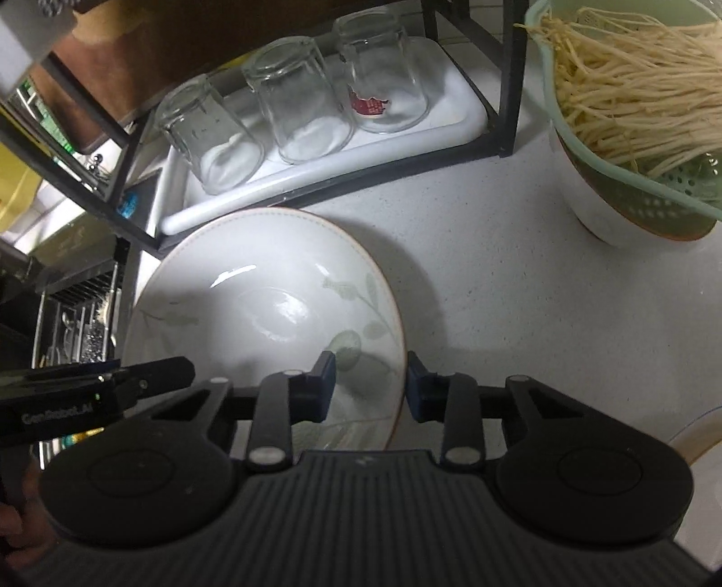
how far the spot at pixel [600, 351] from the counter seen at [487, 280]
A: 5.3 centimeters B: 8.2 centimeters
B
What depth would a depth sensor at the camera report for the counter seen at [487, 280]?
A: 12.7 centimeters B: 18.7 centimeters C: 27.5 centimeters D: 8.6 centimeters
B
From the camera's point of view, is the spot at pixel [455, 171] or the spot at pixel [529, 370] farther away?
A: the spot at pixel [455, 171] B: the spot at pixel [529, 370]
A
Please compute the straight-line distance between the spot at pixel [135, 293] and the spot at pixel [455, 171].
A: 15.2 centimeters B: 8.3 centimeters C: 4.5 centimeters D: 28.0 centimeters
D
Which is closer to where the photo was taken from, the spot at pixel [269, 365] or the spot at pixel [590, 131]?
A: the spot at pixel [590, 131] B: the spot at pixel [269, 365]
A
How far is the spot at pixel [253, 406] from where the picture was taken?
A: 8.4 centimeters B: 12.9 centimeters
A
Does the spot at pixel [600, 351] lie farther from the camera than the spot at pixel [135, 293]?
A: No B: Yes
A
Calculate the distance from the spot at pixel [253, 406] to the spot at pixel [529, 370].
A: 8.5 centimeters B: 5.1 centimeters C: 14.4 centimeters D: 3.0 centimeters
C
